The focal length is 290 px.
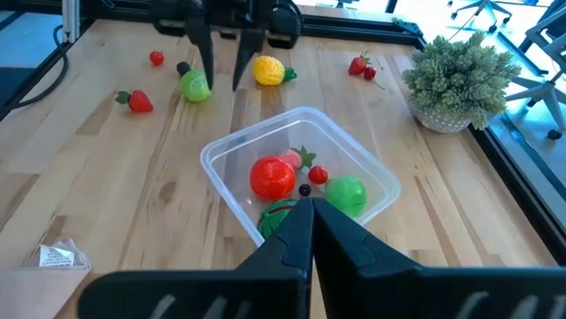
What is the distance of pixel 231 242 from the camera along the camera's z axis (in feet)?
1.06

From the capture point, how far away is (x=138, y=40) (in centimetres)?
58.7

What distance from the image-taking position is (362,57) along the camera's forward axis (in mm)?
591

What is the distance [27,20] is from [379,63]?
73.6 cm

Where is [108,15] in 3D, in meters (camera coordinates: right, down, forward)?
(-0.383, -0.315, 0.630)

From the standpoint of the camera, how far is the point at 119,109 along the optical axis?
44.6 centimetres

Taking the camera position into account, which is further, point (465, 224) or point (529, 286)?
point (465, 224)

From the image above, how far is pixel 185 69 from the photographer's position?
506 mm

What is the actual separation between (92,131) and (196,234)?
22.9 cm

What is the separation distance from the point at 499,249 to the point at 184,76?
507mm

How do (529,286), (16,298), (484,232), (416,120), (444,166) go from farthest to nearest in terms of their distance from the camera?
1. (416,120)
2. (444,166)
3. (484,232)
4. (16,298)
5. (529,286)

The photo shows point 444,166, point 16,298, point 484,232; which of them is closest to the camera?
point 16,298

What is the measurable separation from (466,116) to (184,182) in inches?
16.39

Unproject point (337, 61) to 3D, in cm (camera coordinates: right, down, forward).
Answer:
(11.8, -20.9, 61.2)

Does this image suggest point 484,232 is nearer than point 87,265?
No

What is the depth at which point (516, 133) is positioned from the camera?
7.536ft

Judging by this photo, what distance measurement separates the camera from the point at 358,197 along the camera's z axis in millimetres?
304

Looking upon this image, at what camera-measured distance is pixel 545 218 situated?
368mm

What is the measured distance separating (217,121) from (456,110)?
1.183 ft

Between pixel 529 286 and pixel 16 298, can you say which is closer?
pixel 529 286

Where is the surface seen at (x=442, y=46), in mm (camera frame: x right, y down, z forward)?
(243, -171, 430)

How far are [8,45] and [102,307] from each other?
71.5 cm

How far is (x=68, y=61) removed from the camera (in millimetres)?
514
